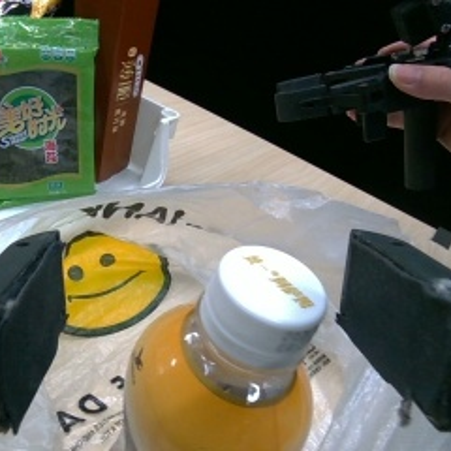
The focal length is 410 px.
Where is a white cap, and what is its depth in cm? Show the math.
Position in the image: (264, 301)
Opposite edges: (210, 282), (313, 333)
Size in the image = sqrt((313 - 210)^2 + (333 - 282)^2) = 115 px
Physical size: about 2.8 cm
Depth = focal length * physical size / size in the image = 410 * 2.8 / 115 = 10.0 cm
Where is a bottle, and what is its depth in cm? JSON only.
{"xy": [217, 389], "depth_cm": 11.0}
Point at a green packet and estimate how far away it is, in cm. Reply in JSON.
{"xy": [23, 57], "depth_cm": 31.4}
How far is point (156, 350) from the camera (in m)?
0.12
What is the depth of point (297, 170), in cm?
56.9
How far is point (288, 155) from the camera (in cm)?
60.1
